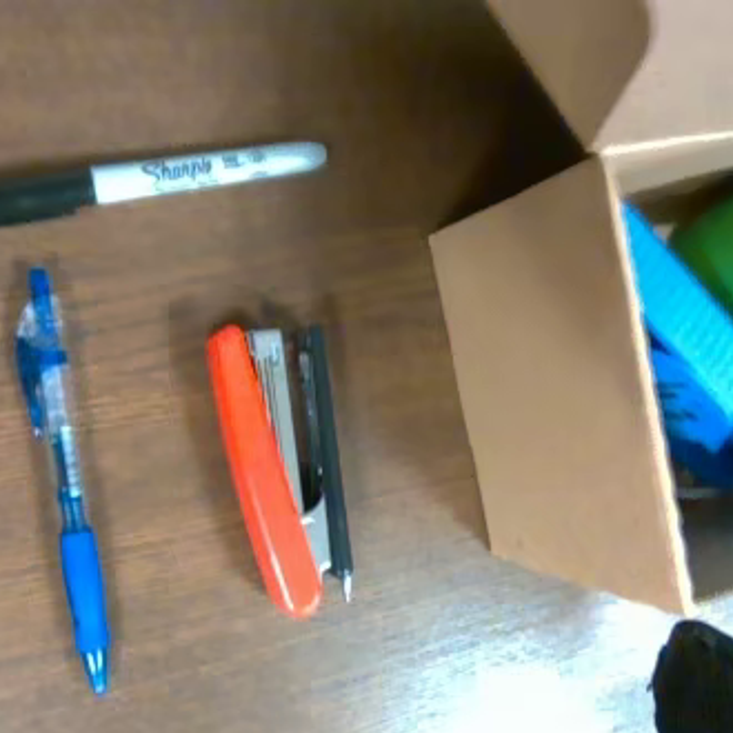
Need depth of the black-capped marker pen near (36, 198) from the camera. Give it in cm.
The depth is 23.7 centimetres.
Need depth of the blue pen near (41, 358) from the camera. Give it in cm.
The depth is 23.8 centimetres.
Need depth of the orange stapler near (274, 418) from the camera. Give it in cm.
The depth is 25.5 centimetres.
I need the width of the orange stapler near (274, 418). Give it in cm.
About 3.8 centimetres, judging by the image.
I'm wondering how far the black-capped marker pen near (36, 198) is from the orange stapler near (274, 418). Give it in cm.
Roughly 10.8 centimetres.
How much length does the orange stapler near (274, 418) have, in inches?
Somewhere around 4.0 inches.
